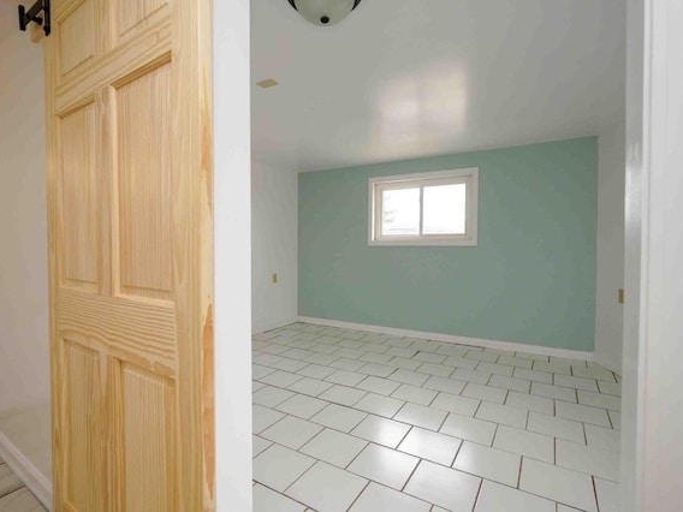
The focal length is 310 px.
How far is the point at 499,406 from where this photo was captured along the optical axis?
2.50 m

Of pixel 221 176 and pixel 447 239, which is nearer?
pixel 221 176

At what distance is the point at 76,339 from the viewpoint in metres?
1.06

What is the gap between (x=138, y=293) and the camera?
0.86 m

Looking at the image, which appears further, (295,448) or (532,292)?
(532,292)

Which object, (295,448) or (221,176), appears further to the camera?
(295,448)

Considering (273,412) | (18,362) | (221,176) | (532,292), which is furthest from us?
(532,292)

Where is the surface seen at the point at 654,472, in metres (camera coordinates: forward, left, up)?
(0.51, -0.50, -0.35)

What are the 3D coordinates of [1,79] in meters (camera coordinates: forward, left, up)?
(1.61, 1.80, 0.93)

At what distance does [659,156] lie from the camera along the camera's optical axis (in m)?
0.50

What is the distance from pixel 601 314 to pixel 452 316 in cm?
150

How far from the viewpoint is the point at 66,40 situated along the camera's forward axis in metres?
1.06

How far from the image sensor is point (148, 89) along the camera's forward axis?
81cm

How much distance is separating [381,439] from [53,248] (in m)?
2.03

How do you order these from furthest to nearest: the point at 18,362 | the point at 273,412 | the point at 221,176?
the point at 273,412
the point at 18,362
the point at 221,176

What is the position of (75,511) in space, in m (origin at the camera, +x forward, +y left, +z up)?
(1.12, 0.97, -0.93)

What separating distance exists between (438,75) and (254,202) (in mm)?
3040

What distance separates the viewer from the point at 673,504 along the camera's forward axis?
506 millimetres

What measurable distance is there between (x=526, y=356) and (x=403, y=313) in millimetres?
1514

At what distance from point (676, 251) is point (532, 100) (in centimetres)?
264

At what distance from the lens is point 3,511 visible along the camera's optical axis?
143cm

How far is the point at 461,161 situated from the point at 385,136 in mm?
1230

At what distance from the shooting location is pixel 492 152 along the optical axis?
12.8 feet
